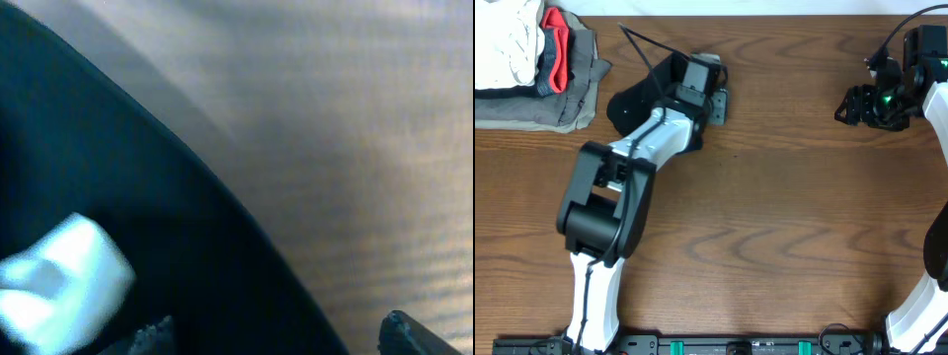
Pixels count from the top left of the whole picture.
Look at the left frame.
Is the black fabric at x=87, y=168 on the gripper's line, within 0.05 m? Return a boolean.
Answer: false
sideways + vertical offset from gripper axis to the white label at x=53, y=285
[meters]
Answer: left 0.069 m, then up 0.001 m
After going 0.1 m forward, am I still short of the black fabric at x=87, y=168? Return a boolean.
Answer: false
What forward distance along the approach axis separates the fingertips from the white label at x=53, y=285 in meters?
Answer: ~0.017 m
